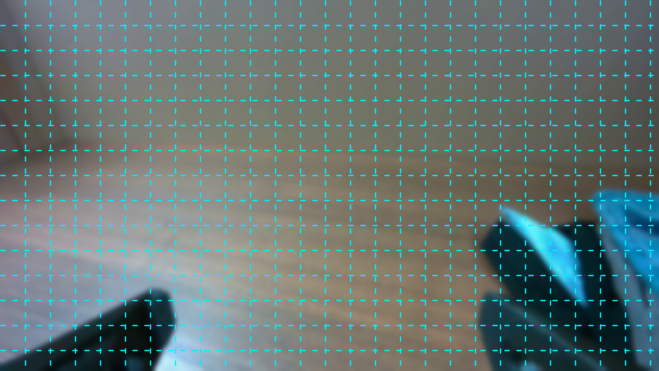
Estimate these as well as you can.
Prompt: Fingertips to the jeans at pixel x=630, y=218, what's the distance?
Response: Right now, the jeans at pixel x=630, y=218 is 41.1 cm from the gripper tips.

